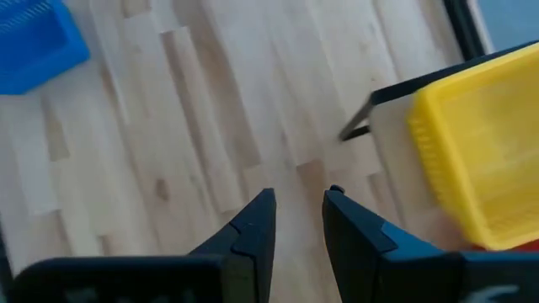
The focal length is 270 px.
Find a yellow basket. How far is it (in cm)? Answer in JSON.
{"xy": [474, 120], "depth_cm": 24.0}
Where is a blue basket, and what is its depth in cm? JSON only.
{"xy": [36, 45], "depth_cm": 40.2}
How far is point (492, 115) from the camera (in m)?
0.240
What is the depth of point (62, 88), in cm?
40.5
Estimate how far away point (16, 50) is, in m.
0.402
